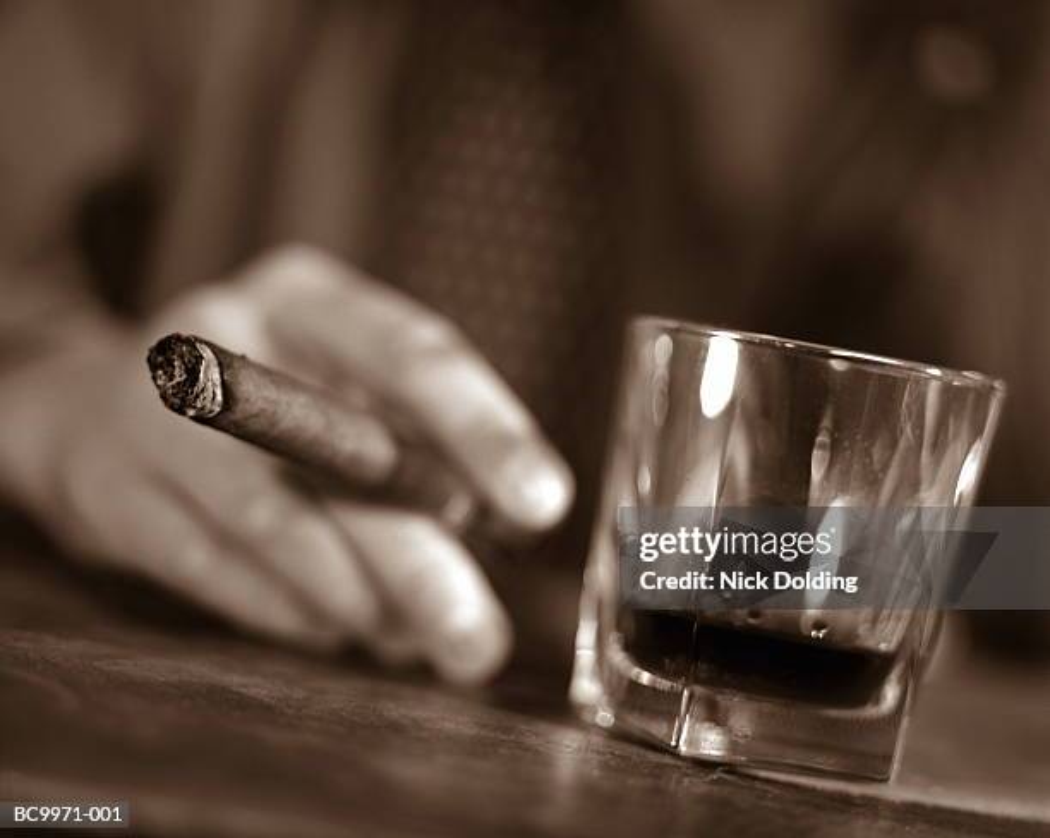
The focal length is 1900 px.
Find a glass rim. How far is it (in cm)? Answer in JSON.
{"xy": [826, 352], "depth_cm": 40.4}
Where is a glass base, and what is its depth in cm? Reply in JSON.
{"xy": [738, 715], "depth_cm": 41.7}
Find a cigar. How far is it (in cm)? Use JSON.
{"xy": [307, 430], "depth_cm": 42.2}
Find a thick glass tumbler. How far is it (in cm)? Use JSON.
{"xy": [774, 462], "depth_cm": 41.2}
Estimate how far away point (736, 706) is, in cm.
41.7
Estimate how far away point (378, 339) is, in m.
0.530
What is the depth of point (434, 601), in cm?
49.1
